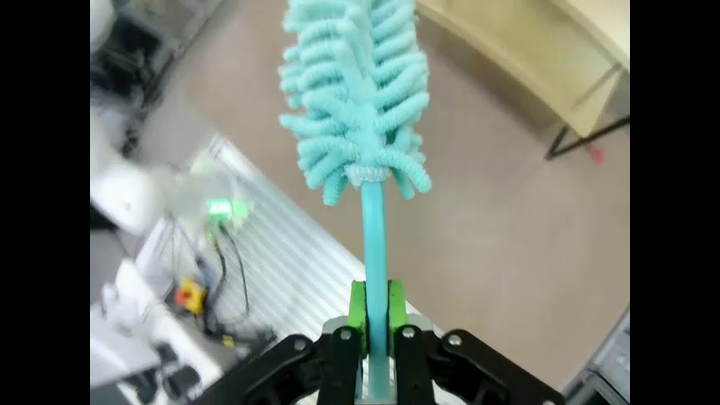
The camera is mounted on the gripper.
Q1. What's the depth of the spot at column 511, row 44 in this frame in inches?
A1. Approximately 14.7 in.

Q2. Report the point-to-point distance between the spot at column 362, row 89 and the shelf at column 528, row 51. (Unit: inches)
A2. Approximately 16.5 in.

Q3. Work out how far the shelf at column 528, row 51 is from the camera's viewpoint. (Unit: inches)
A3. Approximately 14.5 in.

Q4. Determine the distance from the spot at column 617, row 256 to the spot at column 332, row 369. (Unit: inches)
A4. Approximately 27.1 in.

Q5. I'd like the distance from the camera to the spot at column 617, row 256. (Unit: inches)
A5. Approximately 18.8 in.

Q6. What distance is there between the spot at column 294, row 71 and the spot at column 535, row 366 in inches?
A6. Approximately 27.2 in.

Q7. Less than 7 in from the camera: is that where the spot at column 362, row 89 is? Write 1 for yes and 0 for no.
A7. 1

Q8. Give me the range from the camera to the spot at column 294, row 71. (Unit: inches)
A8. Approximately 4.4 in.

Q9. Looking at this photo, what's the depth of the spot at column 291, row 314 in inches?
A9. Approximately 30.2 in.

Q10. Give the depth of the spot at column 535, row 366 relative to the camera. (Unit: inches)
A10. Approximately 20.2 in.

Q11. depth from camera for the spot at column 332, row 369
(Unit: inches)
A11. Approximately 3.4 in.

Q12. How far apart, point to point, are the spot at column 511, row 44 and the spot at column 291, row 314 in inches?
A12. Approximately 30.6 in.

